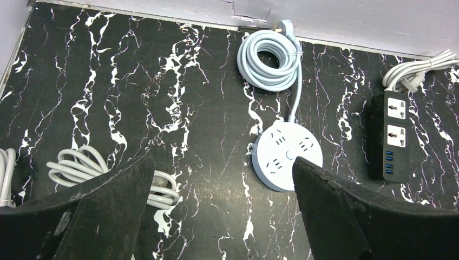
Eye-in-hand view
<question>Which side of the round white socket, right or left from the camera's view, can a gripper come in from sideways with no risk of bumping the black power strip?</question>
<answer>Left</answer>
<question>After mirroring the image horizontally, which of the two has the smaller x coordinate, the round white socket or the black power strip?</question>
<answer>The black power strip</answer>
